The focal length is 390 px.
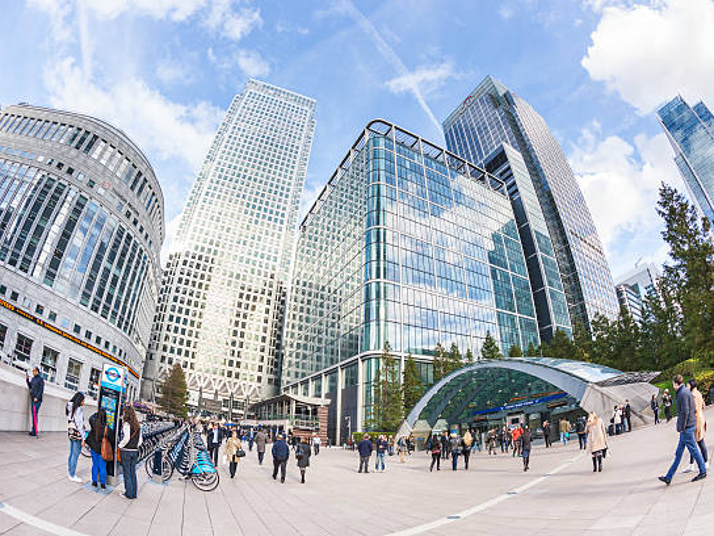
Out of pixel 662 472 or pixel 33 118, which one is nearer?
pixel 662 472

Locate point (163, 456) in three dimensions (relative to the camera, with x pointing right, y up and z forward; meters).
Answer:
(-5.91, -5.77, 12.16)

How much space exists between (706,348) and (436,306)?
3564 cm

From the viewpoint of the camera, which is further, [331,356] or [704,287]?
[331,356]

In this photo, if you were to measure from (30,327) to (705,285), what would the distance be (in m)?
62.5

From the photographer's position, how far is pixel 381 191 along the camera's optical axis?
6031 centimetres

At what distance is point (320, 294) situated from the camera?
72.5 metres

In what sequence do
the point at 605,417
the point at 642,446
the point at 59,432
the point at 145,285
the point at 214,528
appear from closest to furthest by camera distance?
1. the point at 214,528
2. the point at 642,446
3. the point at 59,432
4. the point at 605,417
5. the point at 145,285

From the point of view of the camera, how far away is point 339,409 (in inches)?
2229

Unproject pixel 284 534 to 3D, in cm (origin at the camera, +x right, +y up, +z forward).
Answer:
(-132, -486, 723)

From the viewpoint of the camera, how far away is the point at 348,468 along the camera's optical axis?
22.5 metres

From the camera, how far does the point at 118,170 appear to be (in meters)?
64.9

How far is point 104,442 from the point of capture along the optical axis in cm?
895

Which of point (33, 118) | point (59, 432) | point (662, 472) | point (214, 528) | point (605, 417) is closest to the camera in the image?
point (214, 528)

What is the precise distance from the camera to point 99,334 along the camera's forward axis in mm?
57400

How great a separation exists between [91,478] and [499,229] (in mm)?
78340

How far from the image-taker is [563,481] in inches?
452

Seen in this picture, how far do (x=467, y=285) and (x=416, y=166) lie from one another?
2252cm

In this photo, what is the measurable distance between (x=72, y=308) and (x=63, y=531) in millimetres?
56694

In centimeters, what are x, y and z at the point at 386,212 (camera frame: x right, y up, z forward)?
(454, 842, 5927)

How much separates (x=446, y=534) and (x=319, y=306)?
65353 millimetres

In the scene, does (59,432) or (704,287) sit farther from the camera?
(704,287)

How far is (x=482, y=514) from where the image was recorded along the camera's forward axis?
837 centimetres
